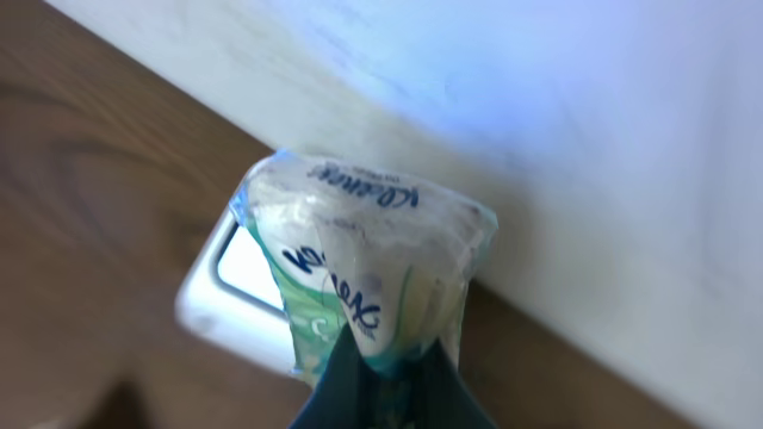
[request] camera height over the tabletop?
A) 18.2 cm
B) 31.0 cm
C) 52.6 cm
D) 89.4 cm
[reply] B
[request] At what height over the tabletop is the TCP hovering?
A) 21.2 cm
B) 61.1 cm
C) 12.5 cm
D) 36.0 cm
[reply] A
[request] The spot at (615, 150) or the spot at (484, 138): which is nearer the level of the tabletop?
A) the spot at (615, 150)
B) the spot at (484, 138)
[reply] B
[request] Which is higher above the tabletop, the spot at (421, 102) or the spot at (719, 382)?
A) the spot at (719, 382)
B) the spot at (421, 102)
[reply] B
